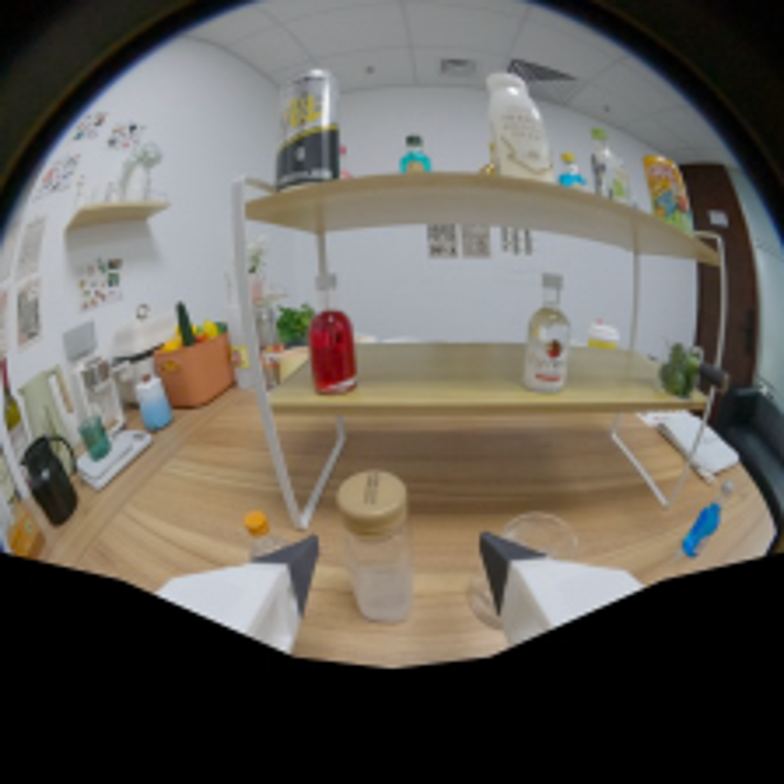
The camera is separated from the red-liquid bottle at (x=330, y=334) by 23.7 centimeters.
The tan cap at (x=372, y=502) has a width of 3.6 centimeters.
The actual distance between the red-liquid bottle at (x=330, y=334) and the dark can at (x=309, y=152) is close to 15.3 centimeters.
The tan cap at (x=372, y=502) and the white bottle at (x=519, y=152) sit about 27.6 centimeters from each other.
